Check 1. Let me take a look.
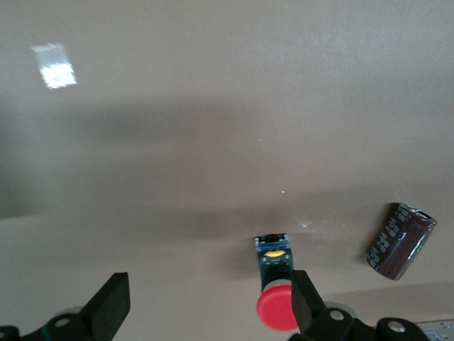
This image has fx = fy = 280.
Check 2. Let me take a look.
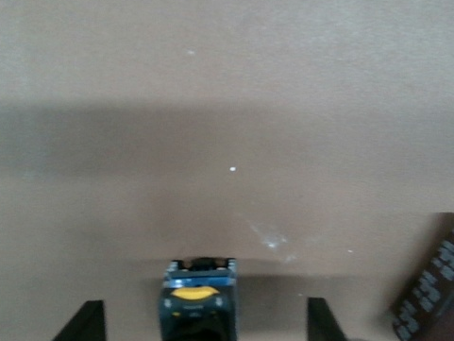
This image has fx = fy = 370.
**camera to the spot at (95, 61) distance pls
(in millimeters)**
Approx. 148 millimetres

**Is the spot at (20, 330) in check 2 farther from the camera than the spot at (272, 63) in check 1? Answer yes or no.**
No

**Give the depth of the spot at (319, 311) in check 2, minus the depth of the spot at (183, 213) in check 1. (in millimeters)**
-114 millimetres

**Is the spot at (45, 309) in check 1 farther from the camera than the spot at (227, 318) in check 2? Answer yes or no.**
Yes

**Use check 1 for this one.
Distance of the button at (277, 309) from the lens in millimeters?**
Approx. 191 millimetres

